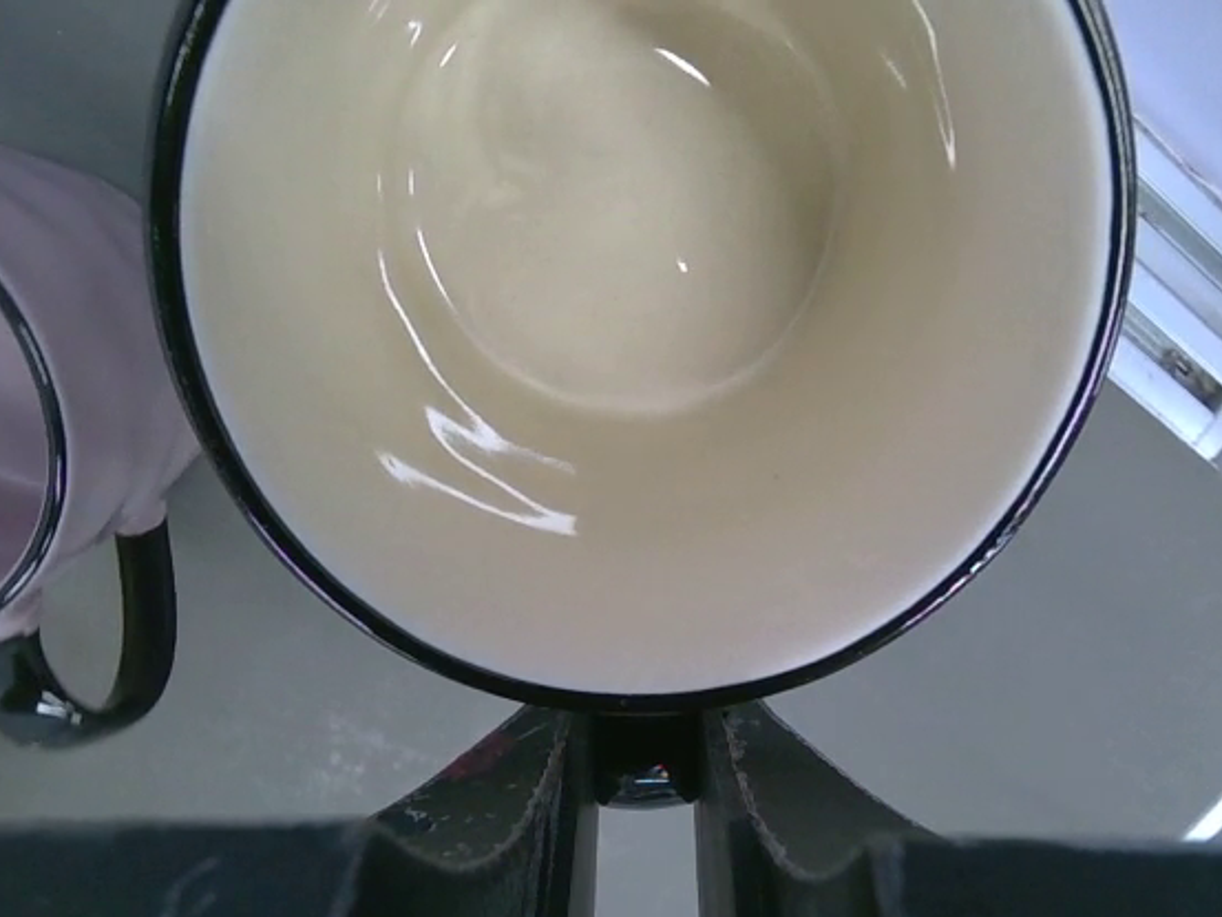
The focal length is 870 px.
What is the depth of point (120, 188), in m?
0.203
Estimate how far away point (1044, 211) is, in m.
0.095
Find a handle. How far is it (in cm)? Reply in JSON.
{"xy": [20, 694], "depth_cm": 16.2}
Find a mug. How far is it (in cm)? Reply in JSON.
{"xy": [80, 431], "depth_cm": 14.2}
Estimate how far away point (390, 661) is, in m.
0.251
